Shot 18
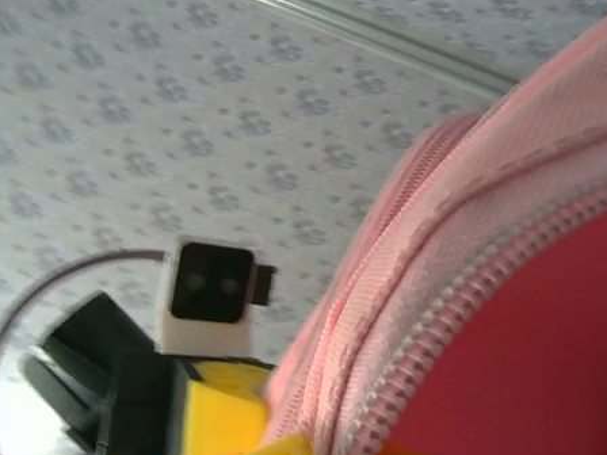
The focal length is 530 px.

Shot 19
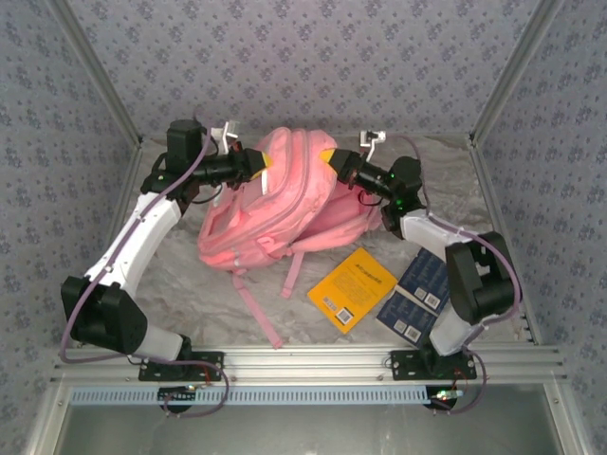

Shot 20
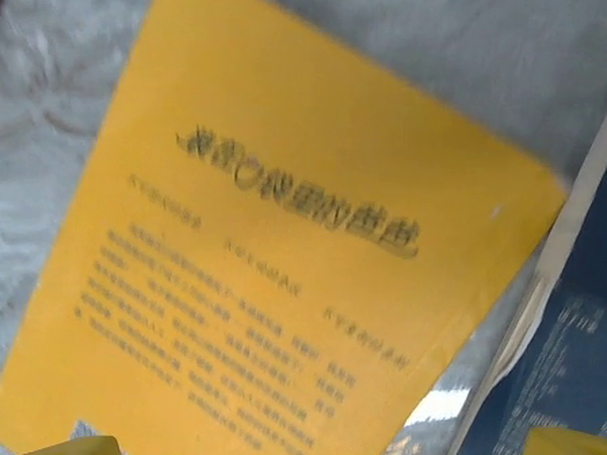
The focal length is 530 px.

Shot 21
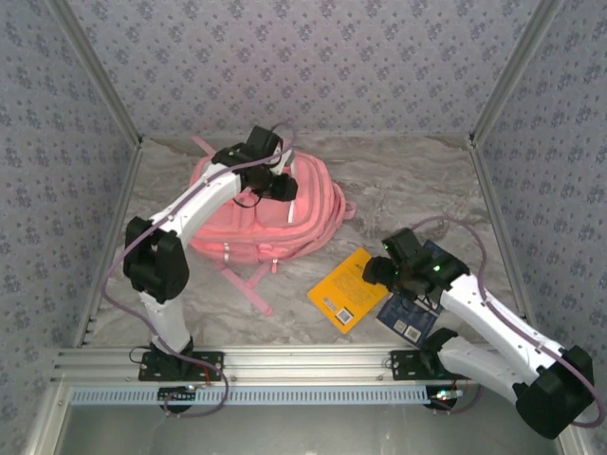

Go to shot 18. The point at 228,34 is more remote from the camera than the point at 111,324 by 44.7cm.
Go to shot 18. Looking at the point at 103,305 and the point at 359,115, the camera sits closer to the point at 103,305.
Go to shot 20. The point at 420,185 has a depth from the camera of 15.9cm.
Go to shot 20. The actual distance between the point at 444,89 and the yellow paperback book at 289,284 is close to 8.0cm.
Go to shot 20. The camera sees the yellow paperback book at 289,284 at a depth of 17.5cm.
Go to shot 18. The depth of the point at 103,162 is 76.5cm.
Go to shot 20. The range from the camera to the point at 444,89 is 16.7cm.
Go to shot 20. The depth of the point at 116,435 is 20.6cm.
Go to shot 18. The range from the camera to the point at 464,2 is 63.5cm.
